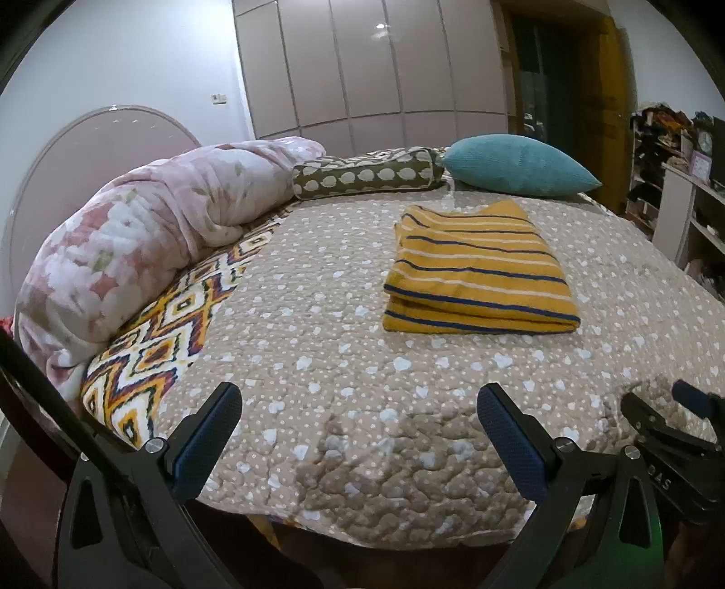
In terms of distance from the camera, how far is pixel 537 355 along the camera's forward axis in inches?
8.93

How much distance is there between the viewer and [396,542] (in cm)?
14.1

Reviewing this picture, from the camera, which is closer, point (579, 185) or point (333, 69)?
point (579, 185)

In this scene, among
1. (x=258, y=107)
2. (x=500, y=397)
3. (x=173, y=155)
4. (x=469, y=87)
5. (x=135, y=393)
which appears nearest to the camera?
(x=500, y=397)

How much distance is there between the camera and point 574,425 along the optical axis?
16.3 cm

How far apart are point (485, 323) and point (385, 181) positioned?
0.528 meters

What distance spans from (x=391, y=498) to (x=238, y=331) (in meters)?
0.260

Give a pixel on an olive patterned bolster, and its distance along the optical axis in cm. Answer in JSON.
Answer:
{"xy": [367, 174], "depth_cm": 66.6}

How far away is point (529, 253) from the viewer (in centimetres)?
27.7

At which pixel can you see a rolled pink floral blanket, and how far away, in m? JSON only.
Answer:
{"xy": [150, 236], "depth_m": 0.406}

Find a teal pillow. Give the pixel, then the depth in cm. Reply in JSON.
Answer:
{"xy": [517, 165], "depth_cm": 53.1}

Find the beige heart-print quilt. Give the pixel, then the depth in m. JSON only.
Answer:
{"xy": [344, 362], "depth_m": 0.264}

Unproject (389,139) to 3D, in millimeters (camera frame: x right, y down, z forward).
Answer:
(236, -1330, 1968)

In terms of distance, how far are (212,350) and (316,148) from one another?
1195mm

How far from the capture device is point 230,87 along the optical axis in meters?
1.584

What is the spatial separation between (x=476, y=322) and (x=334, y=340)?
0.485 ft

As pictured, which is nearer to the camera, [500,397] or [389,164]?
[500,397]

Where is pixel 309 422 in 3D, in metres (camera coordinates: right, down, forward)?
(-0.041, 0.096, 0.207)

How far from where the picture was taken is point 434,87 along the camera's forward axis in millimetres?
1617

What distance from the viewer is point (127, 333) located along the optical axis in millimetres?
368

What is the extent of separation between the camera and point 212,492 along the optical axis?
0.170 metres
